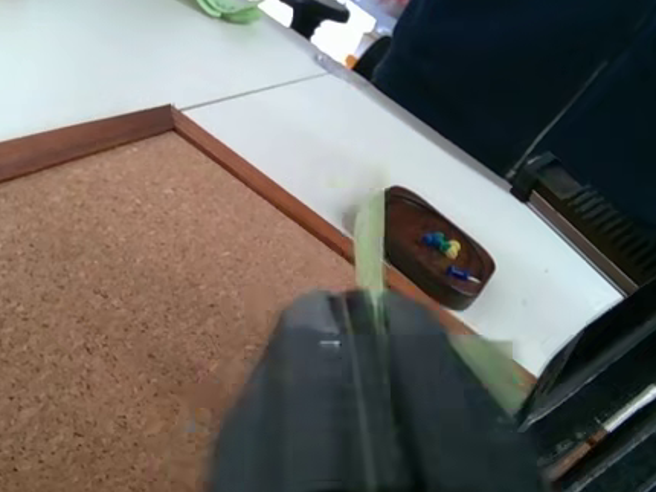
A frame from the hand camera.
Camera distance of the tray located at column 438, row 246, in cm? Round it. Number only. 38
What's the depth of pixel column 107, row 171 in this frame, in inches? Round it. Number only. 10
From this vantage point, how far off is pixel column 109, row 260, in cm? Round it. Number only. 21
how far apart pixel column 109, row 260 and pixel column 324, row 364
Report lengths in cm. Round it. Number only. 16
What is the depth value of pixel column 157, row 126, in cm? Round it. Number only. 31
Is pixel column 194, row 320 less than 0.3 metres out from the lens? Yes.
